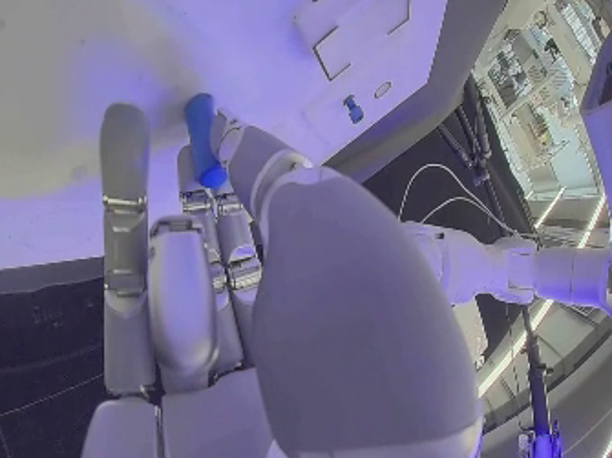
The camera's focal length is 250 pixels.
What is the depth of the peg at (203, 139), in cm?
12.4
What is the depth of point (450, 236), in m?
0.364
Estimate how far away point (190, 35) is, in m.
0.098
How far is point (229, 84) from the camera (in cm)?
14.0
